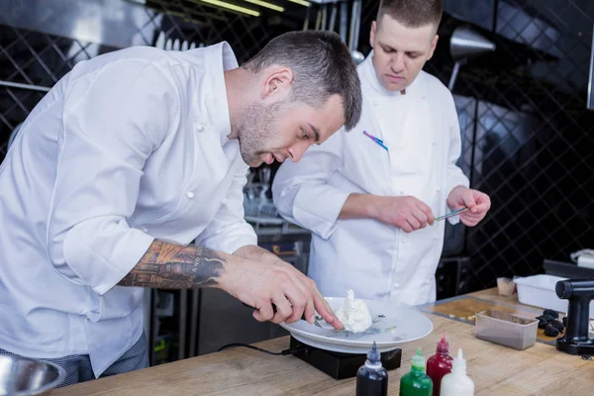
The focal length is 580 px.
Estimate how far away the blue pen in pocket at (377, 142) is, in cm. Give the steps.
Opposite edges: (363, 130), (388, 149)
True size ≈ 11.0 cm
Size in pixels = √((388 − 363)² + (149 − 130)²) = 31 px
Distance from the camera = focal length × true size / size in pixels = 580 × 11.0 / 31 = 205.8 cm
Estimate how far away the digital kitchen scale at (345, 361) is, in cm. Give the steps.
Opposite edges: (292, 354), (400, 366)
True size ≈ 22.9 cm
Size in pixels = √((400 − 292)² + (366 − 354)²) = 109 px
Distance from the camera = focal length × true size / size in pixels = 580 × 22.9 / 109 = 121.9 cm
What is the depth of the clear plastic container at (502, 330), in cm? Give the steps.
Opposite edges: (474, 323), (536, 336)
True size ≈ 16.8 cm
Size in pixels = √((536 − 474)² + (336 − 323)²) = 63 px
Distance from the camera = focal length × true size / size in pixels = 580 × 16.8 / 63 = 154.7 cm
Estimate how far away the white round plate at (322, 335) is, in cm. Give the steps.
Opposite edges: (280, 323), (426, 336)
True size ≈ 33.1 cm
Size in pixels = √((426 − 280)² + (336 − 323)²) = 147 px
Distance from the camera = focal length × true size / size in pixels = 580 × 33.1 / 147 = 130.6 cm
